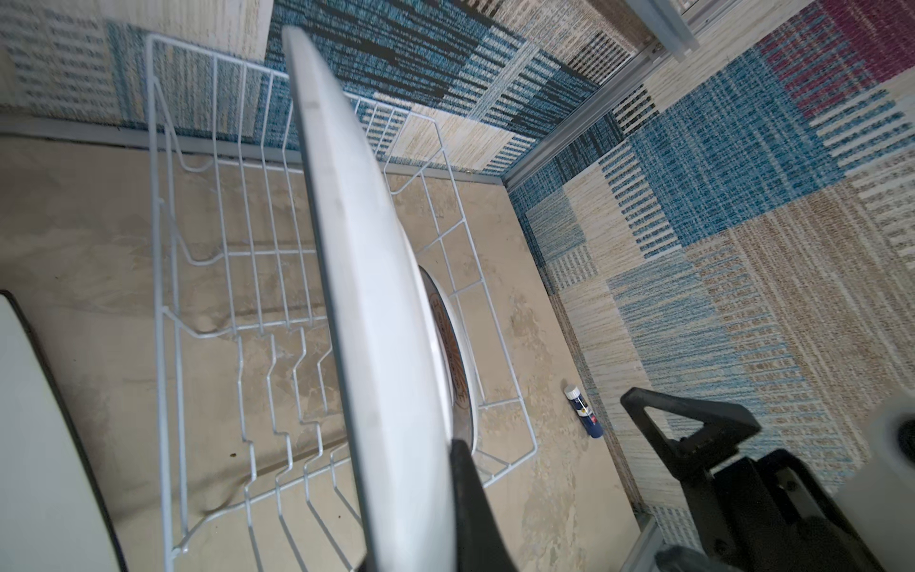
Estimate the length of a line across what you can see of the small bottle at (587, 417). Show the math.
Real size ≈ 10.3 cm
Opposite edges: (569, 387), (599, 437)
Apparent size = √((599 − 569)² + (437 − 387)²) = 58 px
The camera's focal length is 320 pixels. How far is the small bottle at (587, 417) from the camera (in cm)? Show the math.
Distance from the camera = focal length × real size / apparent size = 320 × 10.3 / 58 = 56.8 cm
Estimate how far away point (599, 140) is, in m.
0.645
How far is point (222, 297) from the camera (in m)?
0.347
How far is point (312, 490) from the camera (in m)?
0.331
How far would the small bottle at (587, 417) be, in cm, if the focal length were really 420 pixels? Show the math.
Distance from the camera = focal length × real size / apparent size = 420 × 10.3 / 58 = 74.6 cm
